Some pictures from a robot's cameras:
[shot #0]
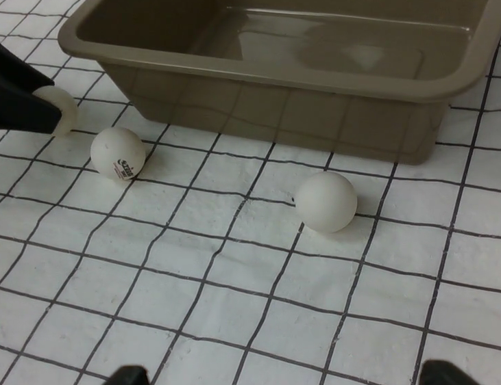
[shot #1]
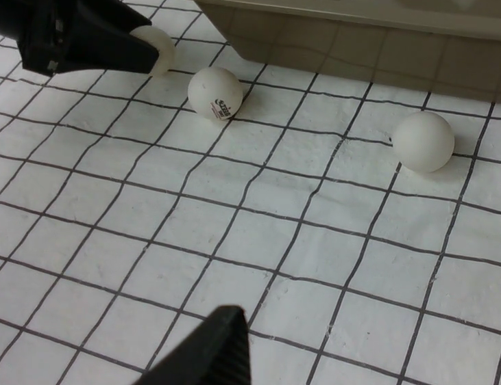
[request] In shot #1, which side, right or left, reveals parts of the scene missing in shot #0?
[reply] Left
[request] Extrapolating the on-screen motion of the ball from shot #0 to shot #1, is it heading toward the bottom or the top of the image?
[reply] The top
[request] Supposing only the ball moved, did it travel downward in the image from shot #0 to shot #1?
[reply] No
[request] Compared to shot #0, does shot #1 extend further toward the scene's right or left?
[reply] Left
